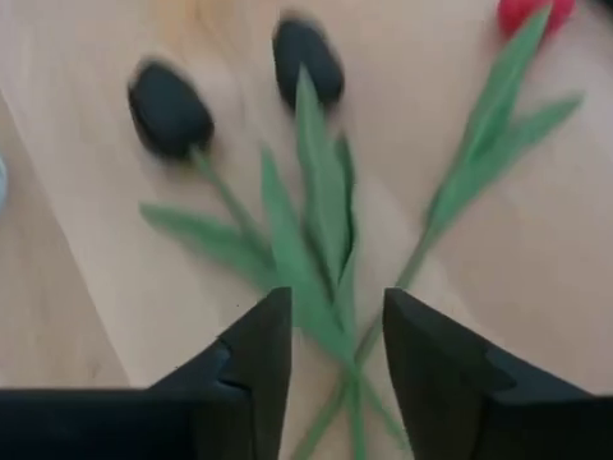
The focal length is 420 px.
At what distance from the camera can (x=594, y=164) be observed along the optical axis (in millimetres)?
195

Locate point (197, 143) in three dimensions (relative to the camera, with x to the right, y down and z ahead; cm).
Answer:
(-4.9, -3.9, 18.6)

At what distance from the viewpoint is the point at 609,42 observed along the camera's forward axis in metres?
0.215

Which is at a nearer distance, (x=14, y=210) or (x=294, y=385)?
(x=294, y=385)

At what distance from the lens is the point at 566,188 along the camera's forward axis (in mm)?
192

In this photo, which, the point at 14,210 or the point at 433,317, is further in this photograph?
the point at 14,210

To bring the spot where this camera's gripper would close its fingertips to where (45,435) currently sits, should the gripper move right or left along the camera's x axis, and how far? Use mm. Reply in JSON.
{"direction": "left", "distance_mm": 32}

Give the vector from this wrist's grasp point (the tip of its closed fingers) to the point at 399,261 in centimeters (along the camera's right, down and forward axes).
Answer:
(3.2, -0.5, 7.5)

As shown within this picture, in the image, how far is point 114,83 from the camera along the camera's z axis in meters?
0.217

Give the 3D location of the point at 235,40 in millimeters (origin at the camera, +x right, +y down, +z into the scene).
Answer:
(-39, -103, 223)

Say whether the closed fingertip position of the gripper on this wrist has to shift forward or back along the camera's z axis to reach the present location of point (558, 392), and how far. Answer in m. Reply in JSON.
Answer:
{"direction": "back", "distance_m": 0.053}

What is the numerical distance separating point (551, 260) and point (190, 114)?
0.170 meters

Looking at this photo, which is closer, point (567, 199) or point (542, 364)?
point (542, 364)

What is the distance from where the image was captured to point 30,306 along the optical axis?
18.2cm

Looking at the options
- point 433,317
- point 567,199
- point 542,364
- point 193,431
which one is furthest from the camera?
point 567,199

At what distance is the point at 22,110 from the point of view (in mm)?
214

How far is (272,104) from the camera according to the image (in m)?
0.211

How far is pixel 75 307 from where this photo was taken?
0.596 feet

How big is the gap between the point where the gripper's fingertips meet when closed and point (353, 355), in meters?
0.069

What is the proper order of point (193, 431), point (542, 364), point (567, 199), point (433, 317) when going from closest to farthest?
1. point (193, 431)
2. point (433, 317)
3. point (542, 364)
4. point (567, 199)

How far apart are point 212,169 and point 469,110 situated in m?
0.130

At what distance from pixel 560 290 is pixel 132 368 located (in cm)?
18.6

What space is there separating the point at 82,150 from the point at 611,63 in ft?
0.897

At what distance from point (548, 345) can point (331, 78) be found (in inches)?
5.77

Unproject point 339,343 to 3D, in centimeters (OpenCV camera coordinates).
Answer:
(1.3, 4.6, 16.7)

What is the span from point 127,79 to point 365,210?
0.145 meters

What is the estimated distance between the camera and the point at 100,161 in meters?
0.203
